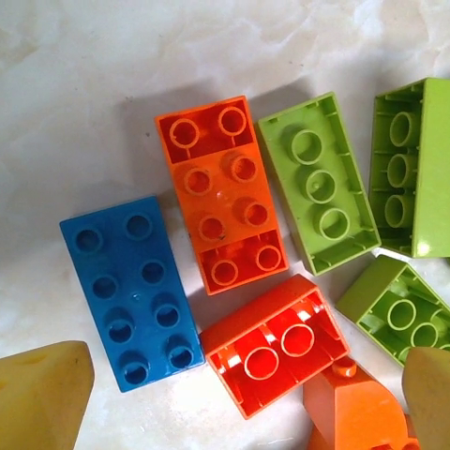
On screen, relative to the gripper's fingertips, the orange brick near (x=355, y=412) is lower.
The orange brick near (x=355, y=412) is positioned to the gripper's right.
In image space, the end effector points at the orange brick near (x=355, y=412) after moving down.
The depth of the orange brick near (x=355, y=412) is 14 cm.
